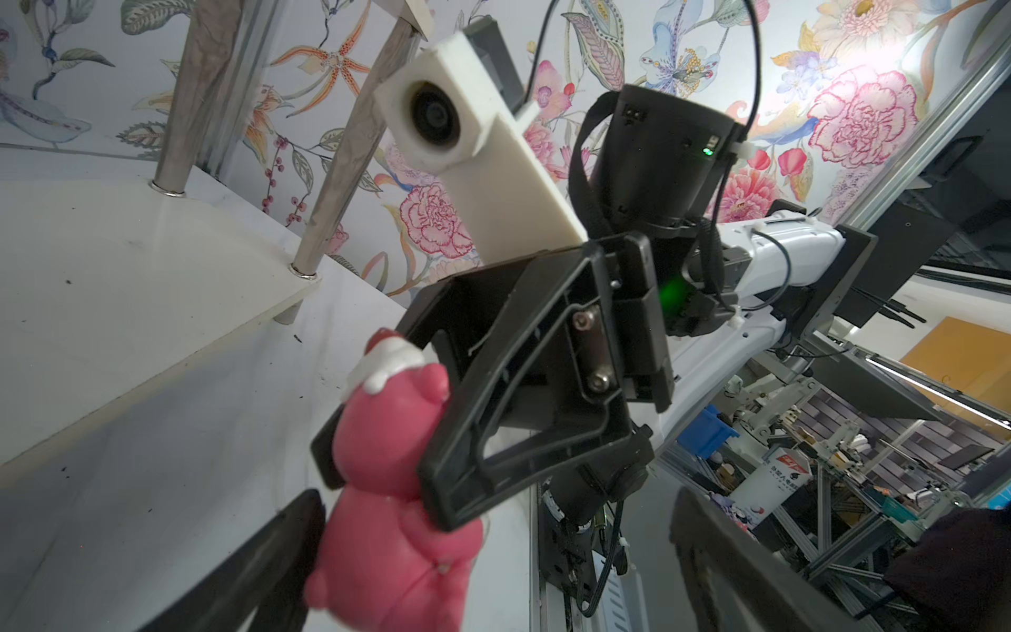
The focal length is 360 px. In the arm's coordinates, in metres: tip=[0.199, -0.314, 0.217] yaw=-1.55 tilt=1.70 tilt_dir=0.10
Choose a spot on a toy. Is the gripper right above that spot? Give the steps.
Toy: pixel (391, 575)
Where the gripper would land: (497, 511)
Offset right in the image ≈ -0.021 m
Offset up in the image ≈ -0.021 m
Image right, in the arm's axes = (cos(yaw), sin(yaw)) = (cos(-1.55), sin(-1.55)) = (0.021, -1.000)
Image up, in the arm's axes = (-sin(yaw), cos(yaw)) = (1.000, 0.021)
Move = offset right * image right + offset up * image up = -0.021 * (0.021, -1.000) + (-0.021) * (1.000, 0.021) = (-0.021, 0.021) m
New position = tip + move = (0.199, -0.314) + (-0.021, 0.021) = (0.178, -0.293) m
Distance to move = sqrt((-0.021)^2 + 0.021^2) = 0.030 m
Lined up (within 0.02 m)? 0.030 >= 0.02, so no
